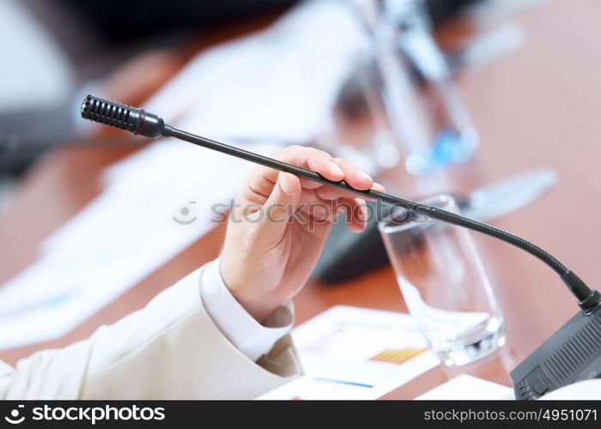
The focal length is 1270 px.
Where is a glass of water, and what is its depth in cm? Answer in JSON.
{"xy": [443, 282], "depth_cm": 98.7}
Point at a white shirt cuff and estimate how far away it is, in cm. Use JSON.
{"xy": [240, 317], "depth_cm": 99.3}
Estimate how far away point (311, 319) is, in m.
1.12
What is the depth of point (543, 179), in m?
1.23
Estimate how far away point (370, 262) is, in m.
1.16
